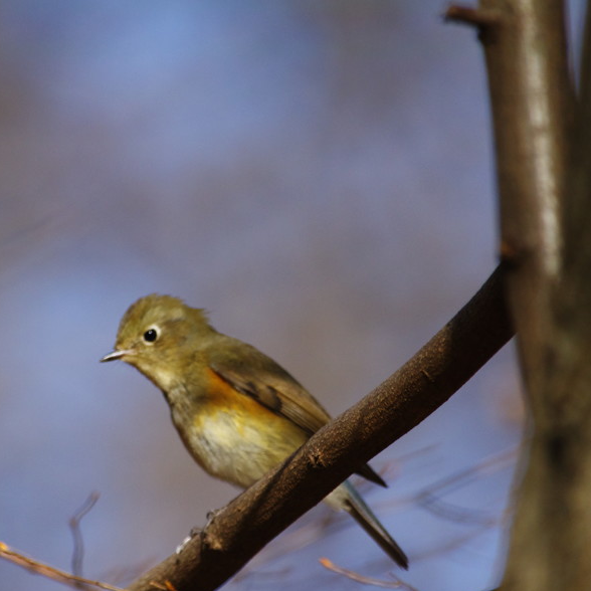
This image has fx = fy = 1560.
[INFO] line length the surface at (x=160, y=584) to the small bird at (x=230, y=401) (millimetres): 121
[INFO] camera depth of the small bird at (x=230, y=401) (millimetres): 489
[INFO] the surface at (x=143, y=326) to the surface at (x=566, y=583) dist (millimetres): 287
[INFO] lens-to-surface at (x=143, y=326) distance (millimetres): 523
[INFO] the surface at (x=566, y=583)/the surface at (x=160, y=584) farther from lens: surface at (x=160, y=584)
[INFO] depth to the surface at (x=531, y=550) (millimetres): 253
